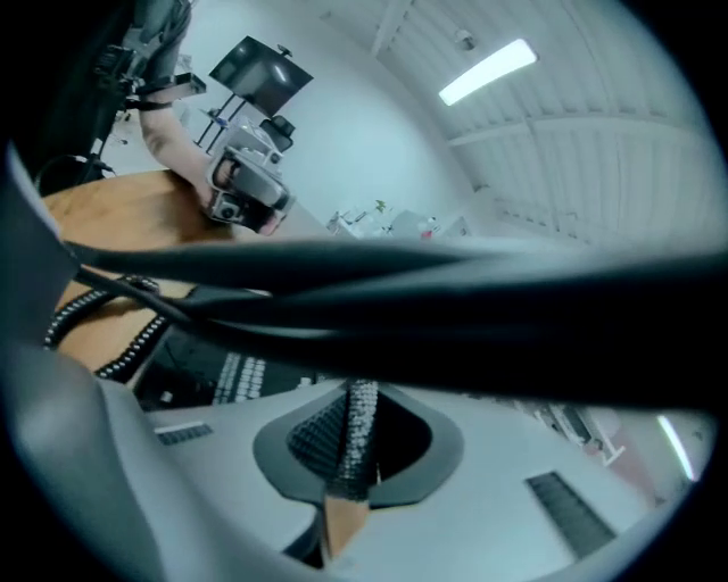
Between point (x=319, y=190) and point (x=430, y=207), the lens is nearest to point (x=319, y=190).
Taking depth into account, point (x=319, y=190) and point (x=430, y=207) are 169 cm apart.
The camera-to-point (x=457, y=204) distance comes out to 248 cm.
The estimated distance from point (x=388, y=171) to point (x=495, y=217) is 225 cm.
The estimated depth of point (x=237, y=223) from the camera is 22 cm.
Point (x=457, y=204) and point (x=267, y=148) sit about 310 cm from each other.
